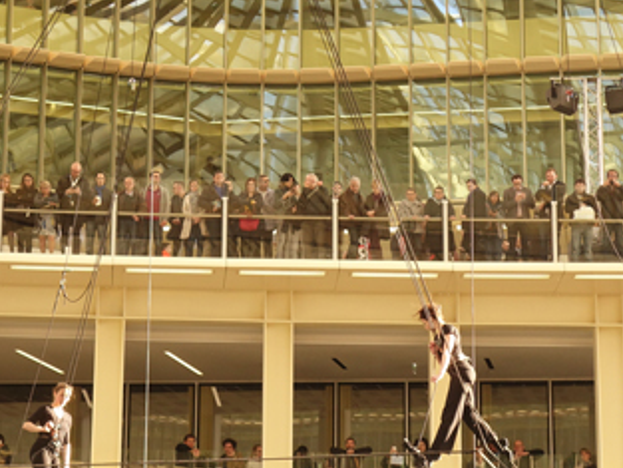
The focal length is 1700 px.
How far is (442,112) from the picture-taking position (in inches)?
1349

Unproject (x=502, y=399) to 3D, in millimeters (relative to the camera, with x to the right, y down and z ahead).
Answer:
(3695, 3189, 33396)

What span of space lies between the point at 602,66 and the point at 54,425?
18.6 m

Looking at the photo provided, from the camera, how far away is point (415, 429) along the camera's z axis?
33272mm

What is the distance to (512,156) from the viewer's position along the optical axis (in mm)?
33949

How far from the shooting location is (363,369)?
32.2 metres

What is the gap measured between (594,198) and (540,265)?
59.0 inches

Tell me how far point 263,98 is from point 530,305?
8.70 metres

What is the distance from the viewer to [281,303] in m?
28.2

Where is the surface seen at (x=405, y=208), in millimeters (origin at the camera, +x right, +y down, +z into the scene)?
(1549, -433, 28348)

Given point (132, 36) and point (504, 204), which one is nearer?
point (504, 204)

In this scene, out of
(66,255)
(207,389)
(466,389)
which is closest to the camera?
(466,389)

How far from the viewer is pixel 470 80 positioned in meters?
34.3

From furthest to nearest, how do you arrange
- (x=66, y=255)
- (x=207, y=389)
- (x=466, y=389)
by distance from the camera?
(x=207, y=389) → (x=66, y=255) → (x=466, y=389)

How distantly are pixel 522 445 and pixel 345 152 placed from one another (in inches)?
267

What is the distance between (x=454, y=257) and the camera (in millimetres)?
27341

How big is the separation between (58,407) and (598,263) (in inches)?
473

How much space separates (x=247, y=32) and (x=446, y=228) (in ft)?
29.9

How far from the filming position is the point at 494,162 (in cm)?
3401

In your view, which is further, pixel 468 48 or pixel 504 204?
pixel 468 48

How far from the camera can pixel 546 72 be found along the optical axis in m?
34.0

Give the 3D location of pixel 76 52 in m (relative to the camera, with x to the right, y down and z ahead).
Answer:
(-4.69, -3.61, 33.73)

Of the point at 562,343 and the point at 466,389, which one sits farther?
the point at 562,343
